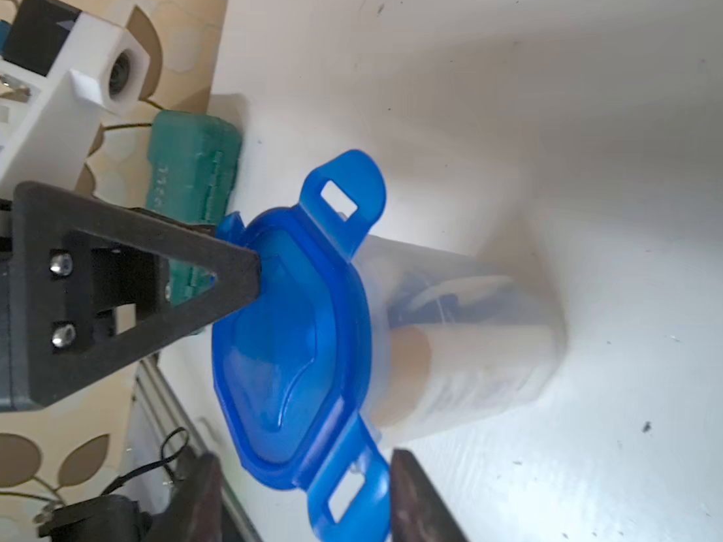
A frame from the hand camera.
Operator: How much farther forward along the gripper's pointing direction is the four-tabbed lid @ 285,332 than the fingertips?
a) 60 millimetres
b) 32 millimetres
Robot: a
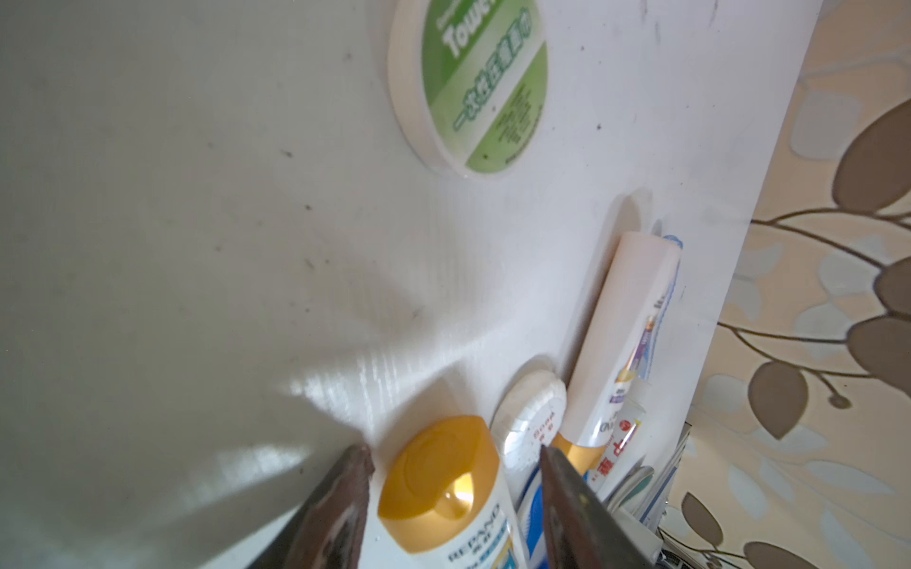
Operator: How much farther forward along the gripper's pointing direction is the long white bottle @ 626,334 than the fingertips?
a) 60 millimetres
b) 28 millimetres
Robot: a
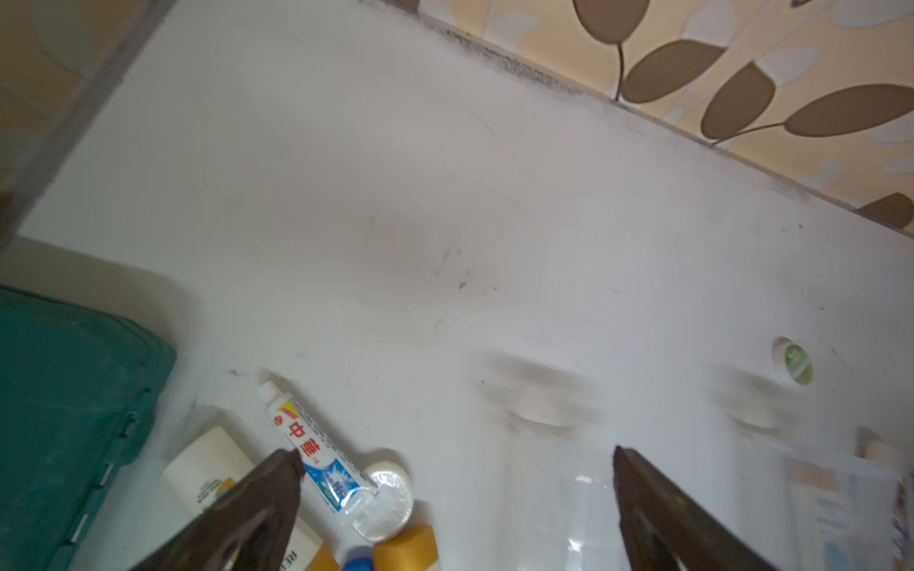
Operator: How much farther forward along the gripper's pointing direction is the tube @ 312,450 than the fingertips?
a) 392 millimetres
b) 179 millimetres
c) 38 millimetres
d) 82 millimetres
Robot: d
